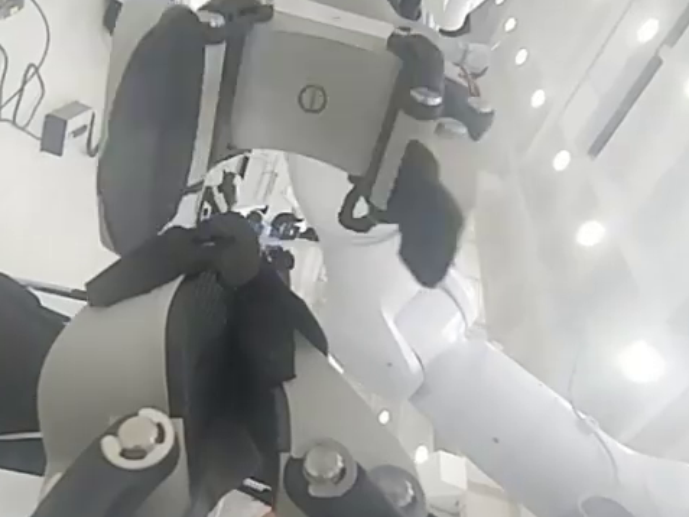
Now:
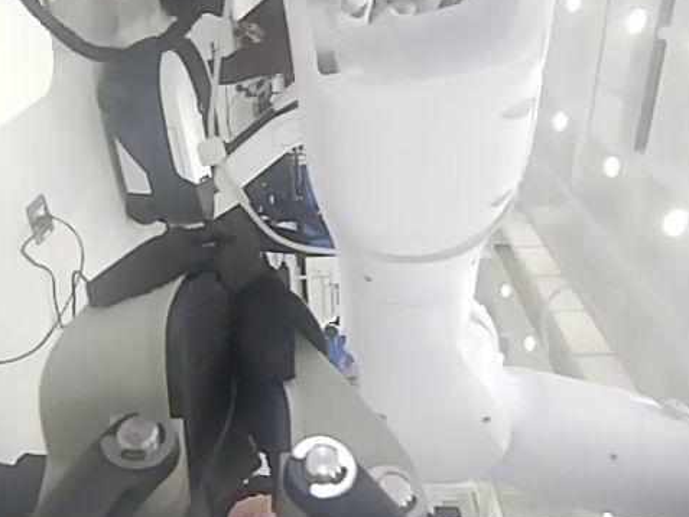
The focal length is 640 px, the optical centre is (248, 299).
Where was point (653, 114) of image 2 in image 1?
[619, 126]
